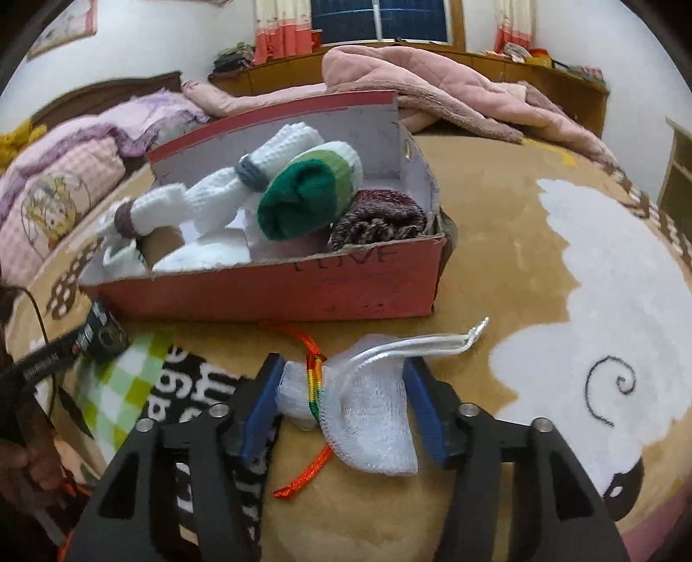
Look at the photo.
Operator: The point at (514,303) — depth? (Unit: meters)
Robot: 0.130 m
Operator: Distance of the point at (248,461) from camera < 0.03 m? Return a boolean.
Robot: false
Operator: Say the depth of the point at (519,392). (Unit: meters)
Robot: 0.098 m
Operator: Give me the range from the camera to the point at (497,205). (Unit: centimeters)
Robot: 19.8 cm
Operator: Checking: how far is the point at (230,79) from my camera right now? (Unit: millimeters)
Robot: 1684 mm
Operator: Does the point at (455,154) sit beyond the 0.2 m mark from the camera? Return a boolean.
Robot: true
